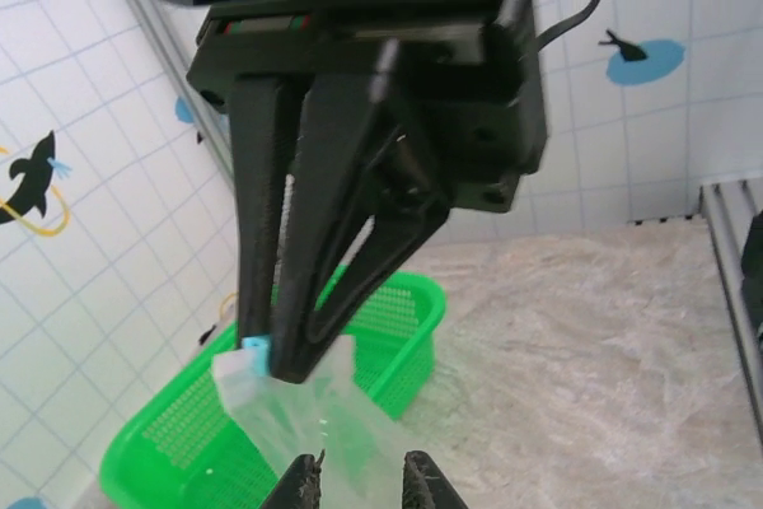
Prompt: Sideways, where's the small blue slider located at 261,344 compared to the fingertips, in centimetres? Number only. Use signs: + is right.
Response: -3

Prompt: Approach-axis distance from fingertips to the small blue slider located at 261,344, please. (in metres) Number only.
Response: 0.05

